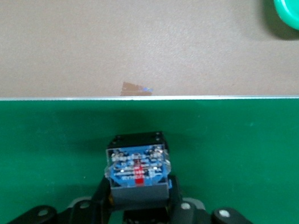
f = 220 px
- sensor-to-surface at <116, 157> distance: 0.132 m.
- closer to viewer the button at pixel <139, 181> vs the surface at <67, 20>: The button at pixel <139, 181>.
- camera depth of the surface at <141, 3>: 0.205 m.
- depth to the surface at <271, 83>: 0.211 m.
- distance from camera to the surface at <56, 178>: 0.152 m.
- Euclidean the surface at <116, 157>–the button at pixel <139, 181>: 0.020 m.
